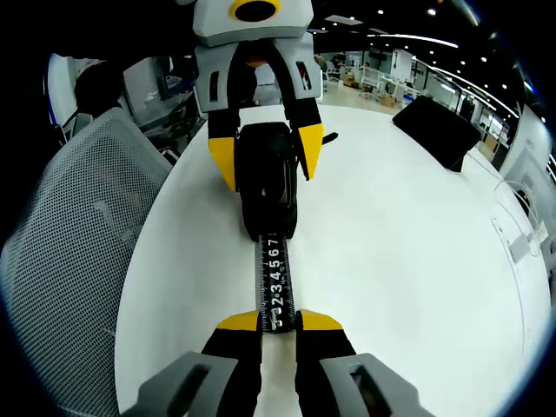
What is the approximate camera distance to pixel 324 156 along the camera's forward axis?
0.789 ft

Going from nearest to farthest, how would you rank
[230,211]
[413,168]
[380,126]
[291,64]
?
1. [291,64]
2. [230,211]
3. [413,168]
4. [380,126]

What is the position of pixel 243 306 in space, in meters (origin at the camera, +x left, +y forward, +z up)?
(0.027, 0.129, -0.067)

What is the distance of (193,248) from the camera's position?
0.162 meters

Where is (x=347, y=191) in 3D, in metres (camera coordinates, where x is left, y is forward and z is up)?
(-0.077, 0.199, 0.032)

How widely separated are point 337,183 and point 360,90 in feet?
14.364

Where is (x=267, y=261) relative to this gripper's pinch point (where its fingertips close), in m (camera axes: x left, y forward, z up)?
(0.014, 0.015, 0.029)

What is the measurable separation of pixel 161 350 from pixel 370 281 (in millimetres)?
188

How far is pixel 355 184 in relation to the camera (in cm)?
20.6

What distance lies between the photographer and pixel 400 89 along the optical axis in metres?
2.498

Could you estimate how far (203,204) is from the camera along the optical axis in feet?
0.641

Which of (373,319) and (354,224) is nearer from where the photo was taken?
(373,319)

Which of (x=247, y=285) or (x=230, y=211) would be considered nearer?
(x=247, y=285)

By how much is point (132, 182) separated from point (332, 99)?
340.0 cm

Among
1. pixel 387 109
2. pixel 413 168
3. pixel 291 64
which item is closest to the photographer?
pixel 291 64

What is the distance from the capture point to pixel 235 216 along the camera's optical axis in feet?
0.601

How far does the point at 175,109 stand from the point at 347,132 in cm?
106.2

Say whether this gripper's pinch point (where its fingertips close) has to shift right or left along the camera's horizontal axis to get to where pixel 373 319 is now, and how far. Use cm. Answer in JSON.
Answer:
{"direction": "right", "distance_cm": 7.0}

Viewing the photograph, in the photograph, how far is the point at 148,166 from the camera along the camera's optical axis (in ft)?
0.782

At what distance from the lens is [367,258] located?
14.9 centimetres

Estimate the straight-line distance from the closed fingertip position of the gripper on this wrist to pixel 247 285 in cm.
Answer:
3.4

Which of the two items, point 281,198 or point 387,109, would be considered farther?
point 387,109

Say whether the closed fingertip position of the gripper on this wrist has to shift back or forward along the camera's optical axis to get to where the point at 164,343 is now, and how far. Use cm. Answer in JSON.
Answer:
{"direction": "back", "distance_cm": 2.1}

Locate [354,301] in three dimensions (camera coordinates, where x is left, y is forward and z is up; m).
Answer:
(-0.059, 0.127, -0.064)

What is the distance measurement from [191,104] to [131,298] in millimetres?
1118

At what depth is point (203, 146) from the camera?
297 millimetres

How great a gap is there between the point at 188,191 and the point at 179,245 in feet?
0.259
